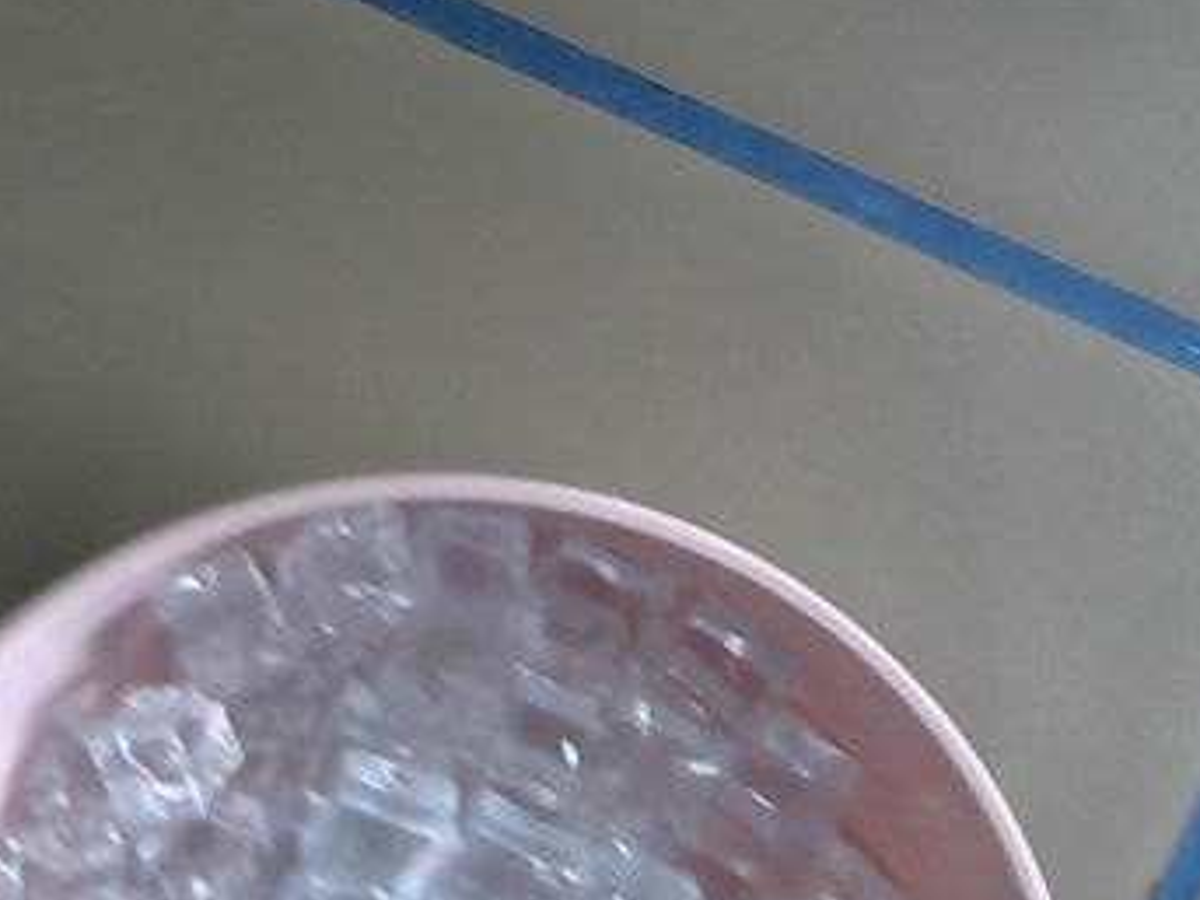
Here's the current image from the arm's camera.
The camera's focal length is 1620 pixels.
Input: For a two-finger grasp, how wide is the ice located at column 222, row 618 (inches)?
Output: roughly 0.8 inches
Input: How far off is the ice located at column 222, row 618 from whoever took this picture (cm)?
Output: Depth: 28.8 centimetres.
